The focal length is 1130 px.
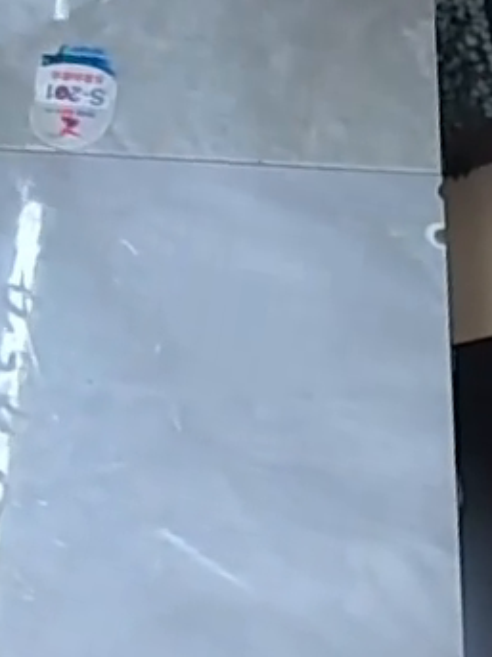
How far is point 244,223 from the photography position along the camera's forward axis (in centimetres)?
24.8

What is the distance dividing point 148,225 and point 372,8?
3.14 inches

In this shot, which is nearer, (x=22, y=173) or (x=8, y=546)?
(x=8, y=546)

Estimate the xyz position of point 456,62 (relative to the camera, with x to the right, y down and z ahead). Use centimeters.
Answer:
(23.2, -29.4, 125.3)

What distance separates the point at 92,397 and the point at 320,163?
7.5 centimetres

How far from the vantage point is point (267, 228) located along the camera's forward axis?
24.7cm

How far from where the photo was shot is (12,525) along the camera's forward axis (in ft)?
0.708

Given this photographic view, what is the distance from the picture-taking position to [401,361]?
0.235m

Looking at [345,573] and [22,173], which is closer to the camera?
[345,573]

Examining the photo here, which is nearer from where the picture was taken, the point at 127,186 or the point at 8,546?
the point at 8,546

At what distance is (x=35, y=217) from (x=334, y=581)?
100mm

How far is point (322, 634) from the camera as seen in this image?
0.211m

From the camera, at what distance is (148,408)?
0.229 meters

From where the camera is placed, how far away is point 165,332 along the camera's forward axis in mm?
236

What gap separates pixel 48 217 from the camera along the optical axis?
24.6 cm

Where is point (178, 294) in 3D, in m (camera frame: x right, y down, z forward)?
(-0.014, -0.007, 0.240)

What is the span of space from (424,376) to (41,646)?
0.092 meters

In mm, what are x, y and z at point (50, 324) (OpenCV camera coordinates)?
(-41, -1, 235)

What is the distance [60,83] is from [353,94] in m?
0.069

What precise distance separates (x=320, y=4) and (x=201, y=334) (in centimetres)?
9.2

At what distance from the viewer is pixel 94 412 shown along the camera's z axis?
0.227 m
